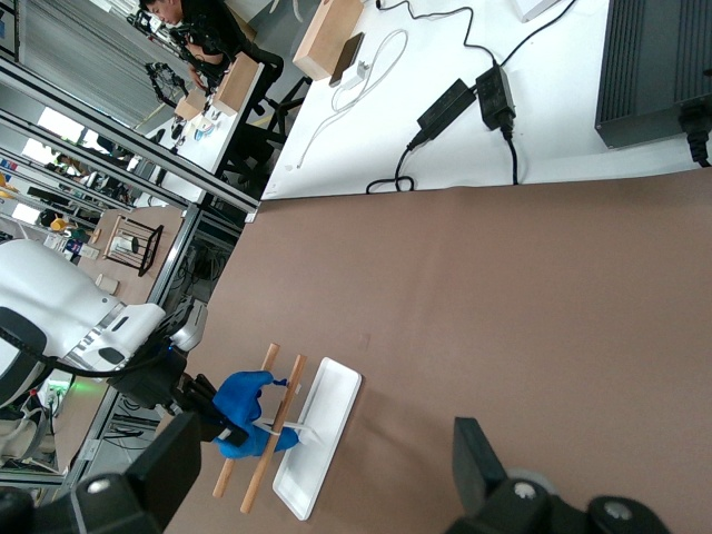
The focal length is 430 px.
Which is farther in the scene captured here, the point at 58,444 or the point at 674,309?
the point at 58,444

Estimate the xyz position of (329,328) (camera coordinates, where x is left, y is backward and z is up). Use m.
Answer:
(0.054, -0.807, -0.112)

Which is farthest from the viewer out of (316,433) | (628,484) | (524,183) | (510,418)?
(316,433)

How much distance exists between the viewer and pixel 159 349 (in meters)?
0.522

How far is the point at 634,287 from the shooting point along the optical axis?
17.85 inches

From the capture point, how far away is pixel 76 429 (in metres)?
1.751

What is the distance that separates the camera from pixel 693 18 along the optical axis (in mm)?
473

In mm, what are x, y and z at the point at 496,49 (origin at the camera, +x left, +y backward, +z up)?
(-249, -771, 396)

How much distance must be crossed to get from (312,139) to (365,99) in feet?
0.686

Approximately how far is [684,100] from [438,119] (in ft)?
1.316

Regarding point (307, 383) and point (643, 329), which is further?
point (307, 383)

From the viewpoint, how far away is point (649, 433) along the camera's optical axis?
398 mm

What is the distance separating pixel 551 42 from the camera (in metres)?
0.680

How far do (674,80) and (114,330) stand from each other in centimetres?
68.5

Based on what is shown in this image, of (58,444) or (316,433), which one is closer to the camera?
(316,433)

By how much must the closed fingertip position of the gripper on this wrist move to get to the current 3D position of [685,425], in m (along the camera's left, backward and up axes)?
(-0.303, -0.217, -0.080)

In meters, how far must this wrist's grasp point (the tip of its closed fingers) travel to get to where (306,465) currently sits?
0.604

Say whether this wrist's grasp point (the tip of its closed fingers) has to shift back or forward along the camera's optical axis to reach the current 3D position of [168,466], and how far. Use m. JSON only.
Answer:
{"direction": "back", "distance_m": 0.039}

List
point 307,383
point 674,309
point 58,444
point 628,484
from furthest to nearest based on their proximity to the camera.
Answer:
point 58,444 → point 307,383 → point 674,309 → point 628,484

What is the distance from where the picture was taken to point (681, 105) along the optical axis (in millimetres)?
447

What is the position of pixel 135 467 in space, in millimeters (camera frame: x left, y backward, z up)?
(61, -115, -54)

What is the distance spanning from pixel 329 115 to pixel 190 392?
0.857 meters

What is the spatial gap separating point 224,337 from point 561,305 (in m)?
0.857

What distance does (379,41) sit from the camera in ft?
3.676

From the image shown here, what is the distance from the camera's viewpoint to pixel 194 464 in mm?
146

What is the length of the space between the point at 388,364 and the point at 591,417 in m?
0.299

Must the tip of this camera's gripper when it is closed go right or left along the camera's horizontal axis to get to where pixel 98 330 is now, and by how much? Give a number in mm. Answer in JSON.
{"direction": "left", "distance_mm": 285}
